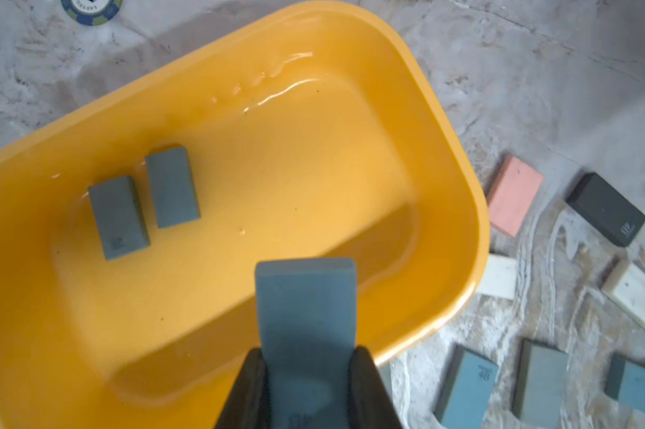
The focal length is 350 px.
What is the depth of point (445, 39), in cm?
24.8
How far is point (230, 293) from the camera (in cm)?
22.1
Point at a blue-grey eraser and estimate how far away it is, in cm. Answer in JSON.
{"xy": [640, 387], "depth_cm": 22.2}
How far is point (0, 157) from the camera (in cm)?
16.6
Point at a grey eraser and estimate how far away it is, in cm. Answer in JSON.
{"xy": [111, 195], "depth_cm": 21.3}
